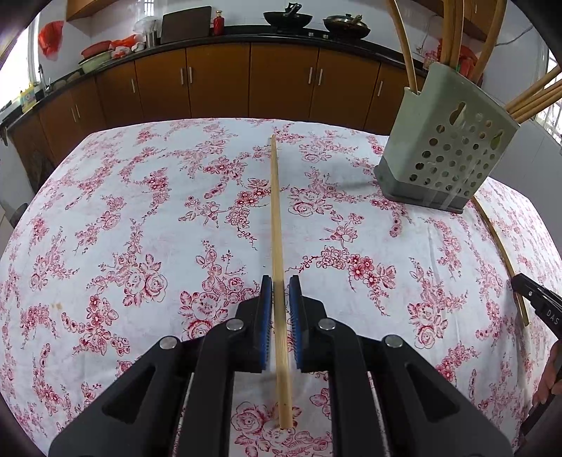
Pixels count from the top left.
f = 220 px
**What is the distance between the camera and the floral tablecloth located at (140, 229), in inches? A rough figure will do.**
6 inches

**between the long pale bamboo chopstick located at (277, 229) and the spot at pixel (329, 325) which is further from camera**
The long pale bamboo chopstick located at (277, 229)

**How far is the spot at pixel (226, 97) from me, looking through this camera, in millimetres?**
1104 millimetres

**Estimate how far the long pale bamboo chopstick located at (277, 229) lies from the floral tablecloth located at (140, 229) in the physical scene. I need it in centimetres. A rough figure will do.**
11 centimetres

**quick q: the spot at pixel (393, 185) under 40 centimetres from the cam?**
Yep

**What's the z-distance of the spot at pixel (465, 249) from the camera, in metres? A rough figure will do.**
0.16 metres

